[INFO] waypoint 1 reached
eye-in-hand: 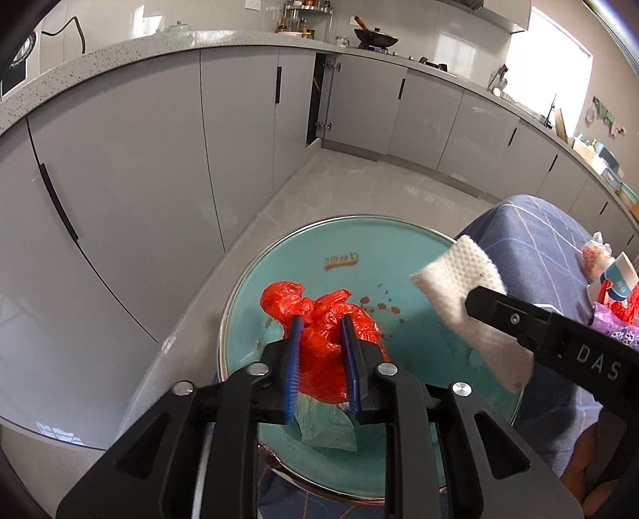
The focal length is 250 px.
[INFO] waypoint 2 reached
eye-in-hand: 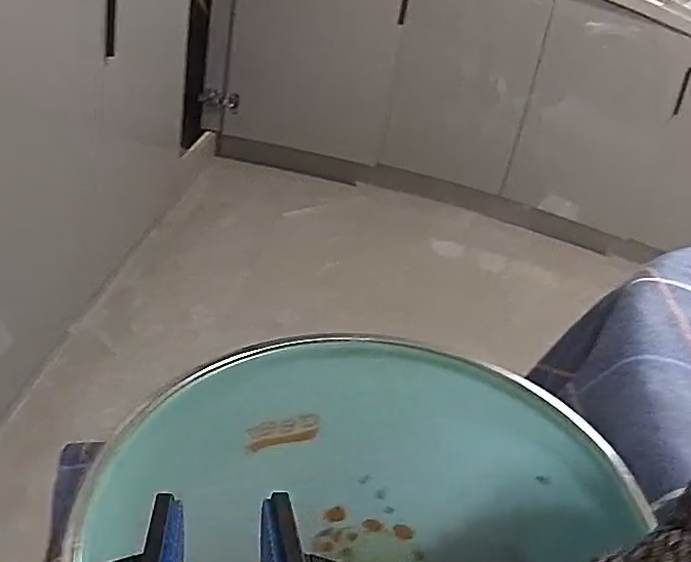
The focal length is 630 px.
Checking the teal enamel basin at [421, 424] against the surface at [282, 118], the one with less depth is the teal enamel basin at [421, 424].
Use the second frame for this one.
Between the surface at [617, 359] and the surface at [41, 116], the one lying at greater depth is the surface at [41, 116].
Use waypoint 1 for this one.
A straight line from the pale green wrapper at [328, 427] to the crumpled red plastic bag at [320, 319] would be seventeen centimetres long.
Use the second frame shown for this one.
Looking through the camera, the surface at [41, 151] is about seventy-six centimetres away.
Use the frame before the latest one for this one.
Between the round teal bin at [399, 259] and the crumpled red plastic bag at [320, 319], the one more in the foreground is the crumpled red plastic bag.
